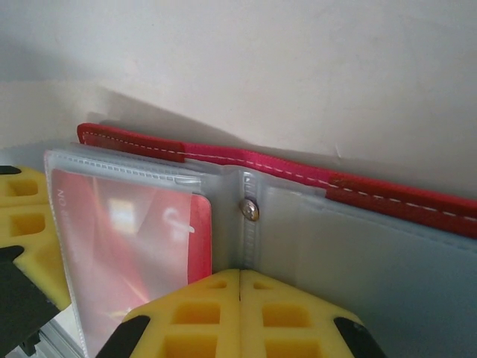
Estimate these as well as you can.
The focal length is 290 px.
Follow the gripper's pointing line: does it get within 0.02 metres of the red card at pixel (126, 238)?
no

Along the gripper's forward direction, how far do the fingertips have left to the red card at pixel (126, 238)? Reply in plain English.
Roughly 0.006 metres.

